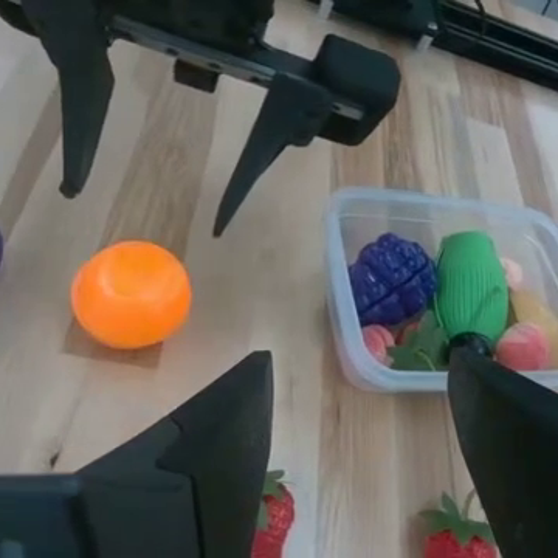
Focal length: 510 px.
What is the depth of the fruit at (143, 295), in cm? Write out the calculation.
True span ~ 5.3 cm
Opposite edges: (72, 295), (191, 295)
Span in the image = 191 - 72 = 119 px
Depth = focal length * true span / span in the image = 510 * 5.3 / 119 = 22.7 cm
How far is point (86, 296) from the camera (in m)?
0.225
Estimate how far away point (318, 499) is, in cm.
24.4
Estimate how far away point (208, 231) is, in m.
0.309
